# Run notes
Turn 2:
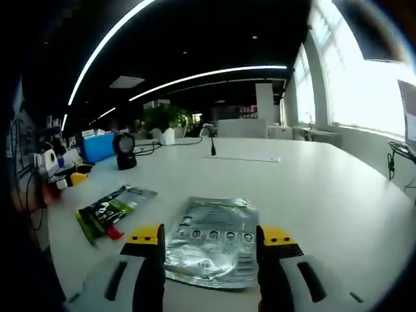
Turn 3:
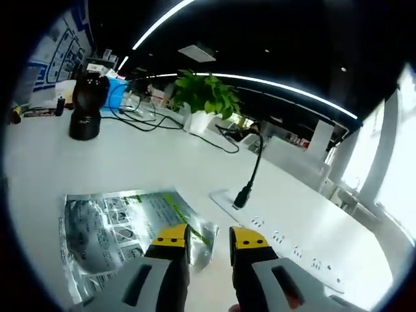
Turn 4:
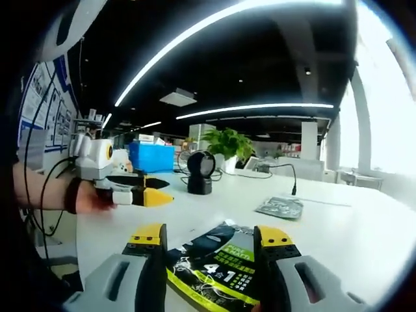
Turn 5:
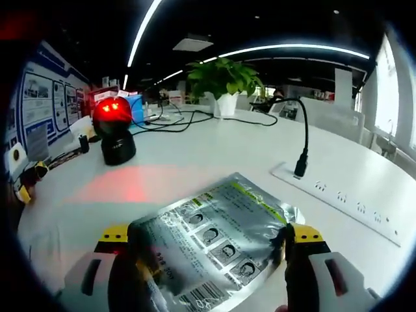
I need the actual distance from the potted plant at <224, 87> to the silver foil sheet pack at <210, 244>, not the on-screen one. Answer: The vector from the potted plant at <224, 87> to the silver foil sheet pack at <210, 244> has a length of 59.9 centimetres.
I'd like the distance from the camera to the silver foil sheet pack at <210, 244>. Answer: The distance between the lens and the silver foil sheet pack at <210, 244> is 10.0 centimetres.
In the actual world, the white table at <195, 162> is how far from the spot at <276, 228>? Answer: The actual distance between the white table at <195, 162> and the spot at <276, 228> is close to 16.9 centimetres.
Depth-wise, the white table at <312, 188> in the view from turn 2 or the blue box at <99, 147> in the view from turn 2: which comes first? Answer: Of the white table at <312, 188> in the view from turn 2 and the blue box at <99, 147> in the view from turn 2, the camera is closer to the white table.
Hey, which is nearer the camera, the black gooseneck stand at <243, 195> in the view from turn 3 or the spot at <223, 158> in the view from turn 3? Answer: From the camera's viewpoint, the closer of the black gooseneck stand at <243, 195> in the view from turn 3 and the spot at <223, 158> in the view from turn 3 is the black gooseneck stand at <243, 195> in the view from turn 3.
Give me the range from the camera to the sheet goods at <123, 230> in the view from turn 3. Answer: Looking through the camera, the sheet goods at <123, 230> in the view from turn 3 is about 9.1 centimetres away.
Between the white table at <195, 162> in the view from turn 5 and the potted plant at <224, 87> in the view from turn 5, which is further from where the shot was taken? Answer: Of the potted plant at <224, 87> in the view from turn 5 and the white table at <195, 162> in the view from turn 5, the more remote from the camera is the potted plant.
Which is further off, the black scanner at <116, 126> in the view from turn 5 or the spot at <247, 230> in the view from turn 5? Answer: Of the black scanner at <116, 126> in the view from turn 5 and the spot at <247, 230> in the view from turn 5, the camera is farther from the black scanner at <116, 126> in the view from turn 5.
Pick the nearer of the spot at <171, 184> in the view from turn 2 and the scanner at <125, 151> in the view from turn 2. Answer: The spot at <171, 184> in the view from turn 2 and the scanner at <125, 151> in the view from turn 2 differ in depth, and the closer of them is the spot at <171, 184> in the view from turn 2.
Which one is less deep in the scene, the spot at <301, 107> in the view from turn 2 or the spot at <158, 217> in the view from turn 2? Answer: Out of the spot at <301, 107> in the view from turn 2 and the spot at <158, 217> in the view from turn 2, closest to the camera is the spot at <158, 217> in the view from turn 2.
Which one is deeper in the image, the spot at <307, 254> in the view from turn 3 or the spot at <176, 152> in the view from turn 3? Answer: From the camera's viewpoint, the farther of the spot at <176, 152> in the view from turn 3 and the spot at <307, 254> in the view from turn 3 is the spot at <176, 152> in the view from turn 3.
